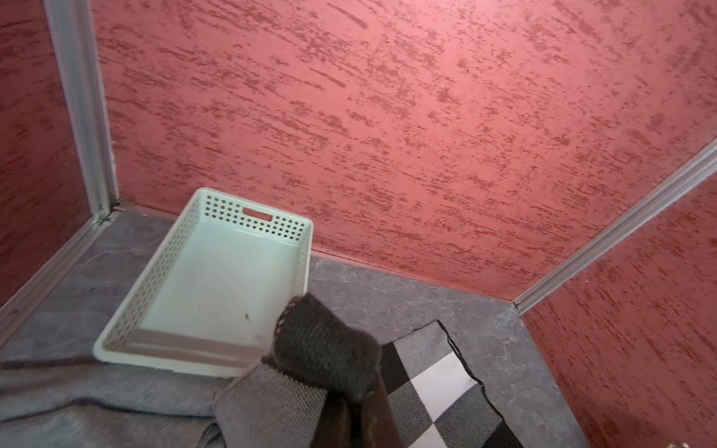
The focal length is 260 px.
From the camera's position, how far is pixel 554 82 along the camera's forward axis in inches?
18.60

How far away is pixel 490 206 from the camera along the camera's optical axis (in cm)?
65.0

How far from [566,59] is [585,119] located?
13.9 cm

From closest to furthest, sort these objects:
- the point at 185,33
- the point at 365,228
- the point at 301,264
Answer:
the point at 185,33
the point at 301,264
the point at 365,228

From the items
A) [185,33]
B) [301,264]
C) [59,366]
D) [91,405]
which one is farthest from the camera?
[301,264]

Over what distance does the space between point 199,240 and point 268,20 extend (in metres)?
0.42

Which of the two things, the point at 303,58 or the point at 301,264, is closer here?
the point at 303,58

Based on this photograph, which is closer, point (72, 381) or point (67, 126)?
point (72, 381)

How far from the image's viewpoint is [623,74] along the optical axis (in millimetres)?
473

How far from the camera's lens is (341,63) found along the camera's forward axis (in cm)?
43.0

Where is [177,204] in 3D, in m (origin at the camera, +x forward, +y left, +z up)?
(0.590, 0.408, 0.042)

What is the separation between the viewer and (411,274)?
78.7 cm

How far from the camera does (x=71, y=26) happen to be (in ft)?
1.16

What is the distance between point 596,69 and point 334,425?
653 millimetres

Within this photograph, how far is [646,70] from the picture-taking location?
471 millimetres

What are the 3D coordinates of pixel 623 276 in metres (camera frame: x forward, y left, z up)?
(0.709, -0.700, -0.129)

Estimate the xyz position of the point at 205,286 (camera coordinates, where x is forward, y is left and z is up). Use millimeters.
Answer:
(508, 295, -111)

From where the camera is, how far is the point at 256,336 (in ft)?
1.59

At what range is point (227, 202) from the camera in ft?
1.90

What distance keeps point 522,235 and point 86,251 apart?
3.171 feet

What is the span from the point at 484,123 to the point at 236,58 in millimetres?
456

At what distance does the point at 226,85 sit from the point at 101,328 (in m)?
0.41

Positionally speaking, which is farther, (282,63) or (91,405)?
(282,63)
